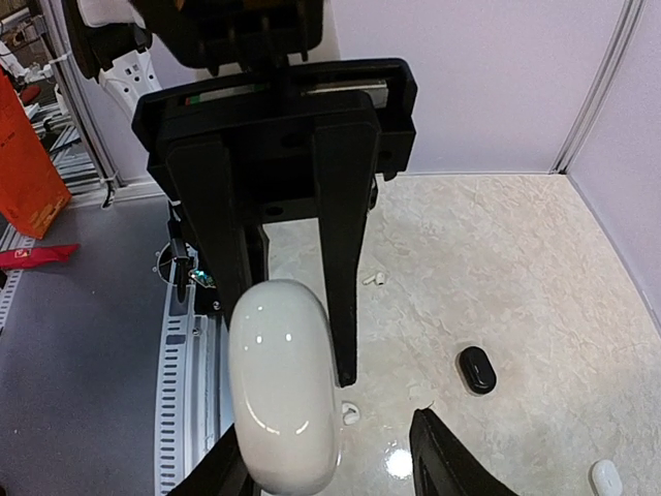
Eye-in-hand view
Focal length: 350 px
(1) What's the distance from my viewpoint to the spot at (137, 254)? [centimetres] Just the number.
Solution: 52.0
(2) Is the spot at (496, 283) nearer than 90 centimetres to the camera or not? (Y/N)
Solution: Y
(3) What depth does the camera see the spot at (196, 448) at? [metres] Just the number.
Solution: 0.350
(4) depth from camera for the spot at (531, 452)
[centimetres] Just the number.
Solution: 34.9
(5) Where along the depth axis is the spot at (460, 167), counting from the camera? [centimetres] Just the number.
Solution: 72.2
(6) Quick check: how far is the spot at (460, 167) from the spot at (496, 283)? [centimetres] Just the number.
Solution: 31.3
